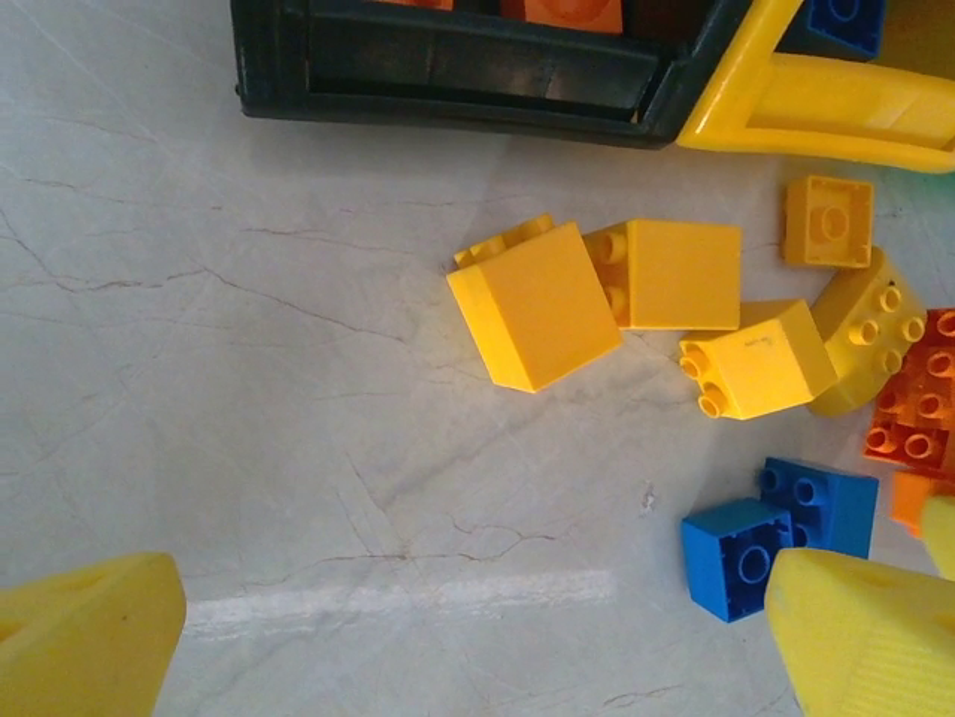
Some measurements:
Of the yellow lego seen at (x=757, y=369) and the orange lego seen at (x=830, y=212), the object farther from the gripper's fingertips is the orange lego.
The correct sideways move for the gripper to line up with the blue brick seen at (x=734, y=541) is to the right.
